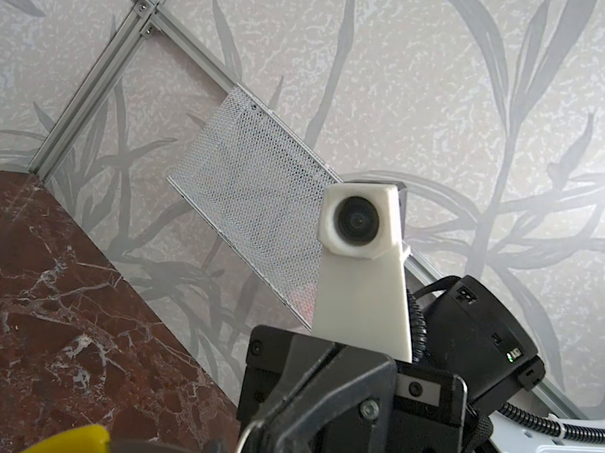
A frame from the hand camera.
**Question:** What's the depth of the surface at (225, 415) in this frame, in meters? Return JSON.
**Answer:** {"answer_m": 0.616}

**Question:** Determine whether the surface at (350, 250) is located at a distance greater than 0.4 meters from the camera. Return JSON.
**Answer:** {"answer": false}

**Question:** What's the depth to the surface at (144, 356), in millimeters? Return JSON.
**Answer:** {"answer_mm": 566}

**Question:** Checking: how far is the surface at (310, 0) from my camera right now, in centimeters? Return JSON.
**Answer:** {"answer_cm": 67.8}

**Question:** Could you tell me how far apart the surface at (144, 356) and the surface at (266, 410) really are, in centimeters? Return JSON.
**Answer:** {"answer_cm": 51.6}

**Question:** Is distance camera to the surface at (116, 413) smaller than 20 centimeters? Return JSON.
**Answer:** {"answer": false}

